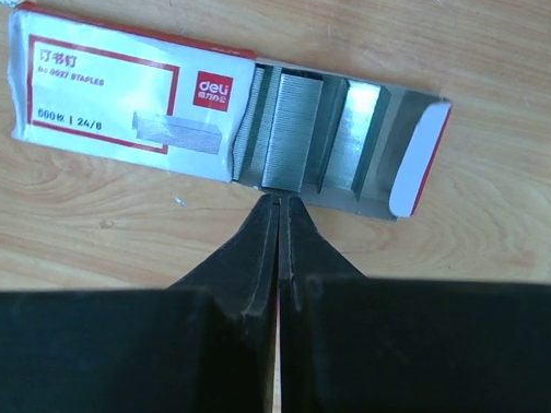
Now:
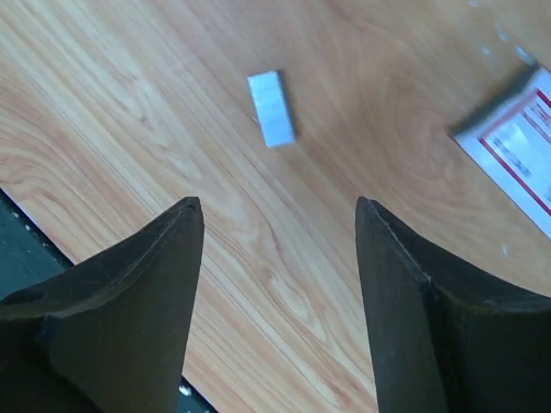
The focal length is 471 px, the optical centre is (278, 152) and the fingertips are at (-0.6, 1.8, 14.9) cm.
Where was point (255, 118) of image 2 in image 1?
out of view
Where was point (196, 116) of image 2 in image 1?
out of view
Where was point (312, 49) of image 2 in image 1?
out of view
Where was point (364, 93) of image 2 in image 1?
out of view
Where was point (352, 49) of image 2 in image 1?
out of view
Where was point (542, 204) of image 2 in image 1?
[142, 147]
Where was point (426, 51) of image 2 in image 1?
out of view
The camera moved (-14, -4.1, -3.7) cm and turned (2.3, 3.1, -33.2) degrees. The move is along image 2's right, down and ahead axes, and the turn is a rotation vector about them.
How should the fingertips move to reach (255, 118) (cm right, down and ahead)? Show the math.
Same point in image 1: out of view, so can't triangulate
Estimated depth ≈ 19.4 cm
Right of the camera = (x - centre x) × depth / focal length = (255 - 278) × 19.4 / 471 = -0.9 cm
Down from the camera = (y - centre y) × depth / focal length = (118 - 152) × 19.4 / 471 = -1.4 cm
From the fingertips = (right, down, depth) - fingertips = (-0.9, -1.4, 19.4) - (-0.6, 1.8, 14.9) = (-0.3, -3.2, 4.5) cm
Is that point where the fingertips would close? no
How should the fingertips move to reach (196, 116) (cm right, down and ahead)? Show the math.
Same point in image 1: out of view, so can't triangulate
Estimated depth ≈ 19.7 cm
Right of the camera = (x - centre x) × depth / focal length = (196 - 278) × 19.7 / 471 = -3.4 cm
Down from the camera = (y - centre y) × depth / focal length = (116 - 152) × 19.7 / 471 = -1.5 cm
From the fingertips = (right, down, depth) - fingertips = (-3.4, -1.5, 19.7) - (-0.6, 1.8, 14.9) = (-2.8, -3.3, 4.8) cm
Is that point where the fingertips would close? no
